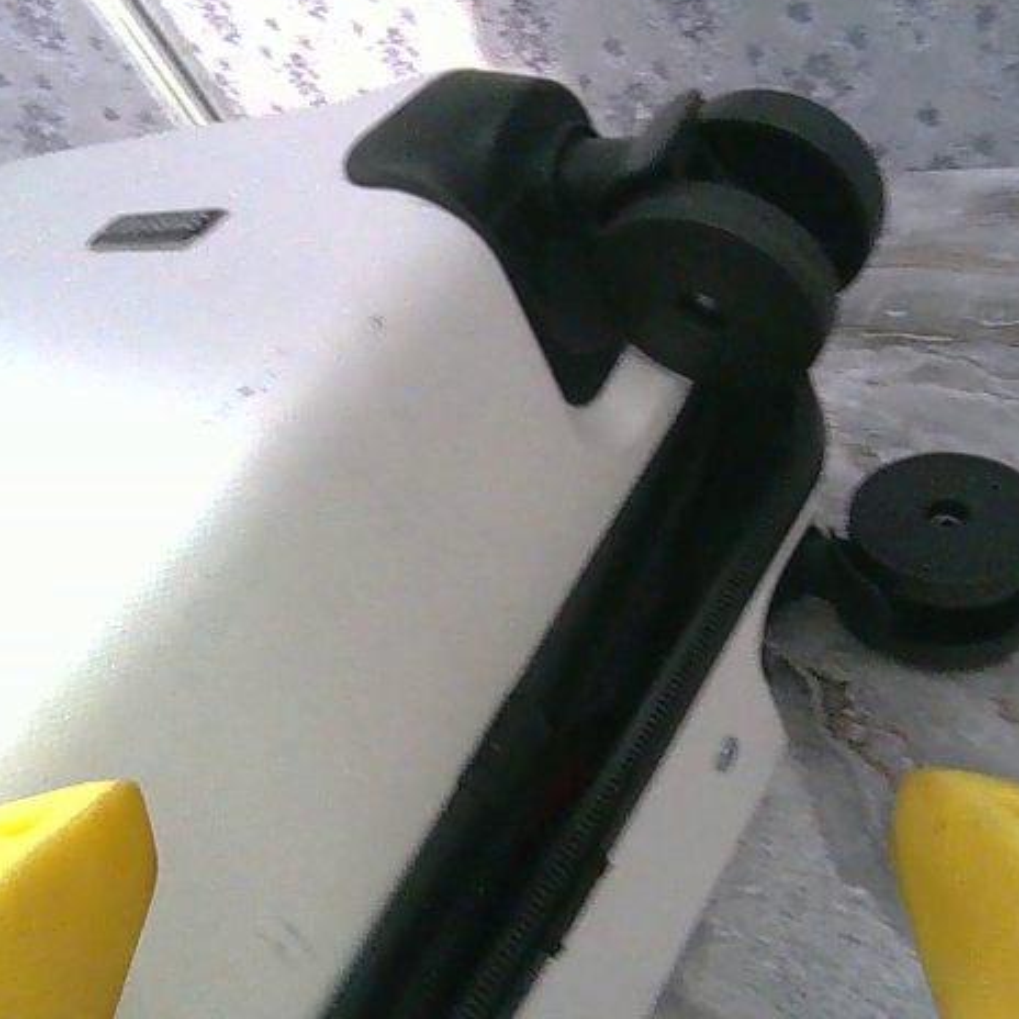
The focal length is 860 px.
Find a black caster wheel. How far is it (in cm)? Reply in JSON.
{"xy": [932, 578], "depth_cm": 24.3}
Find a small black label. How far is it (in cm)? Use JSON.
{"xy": [165, 229], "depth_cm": 21.3}
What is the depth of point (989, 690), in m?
0.263
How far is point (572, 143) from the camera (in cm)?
20.0
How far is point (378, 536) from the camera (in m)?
0.153
